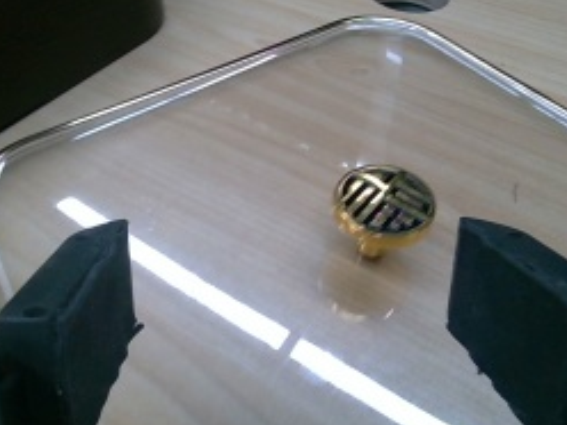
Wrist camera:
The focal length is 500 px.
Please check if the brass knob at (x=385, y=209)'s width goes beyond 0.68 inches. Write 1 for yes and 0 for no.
1
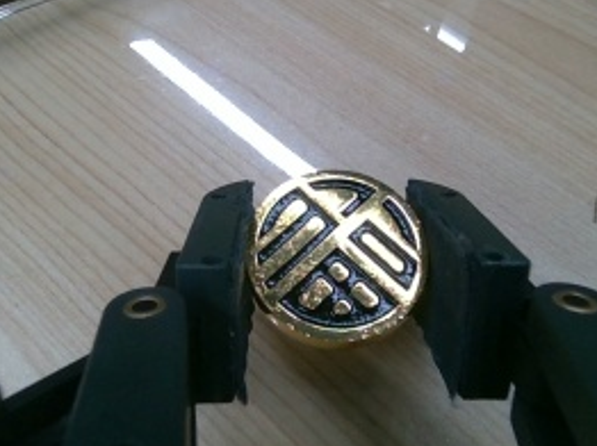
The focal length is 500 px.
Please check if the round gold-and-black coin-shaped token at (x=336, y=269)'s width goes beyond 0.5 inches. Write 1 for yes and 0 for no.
1
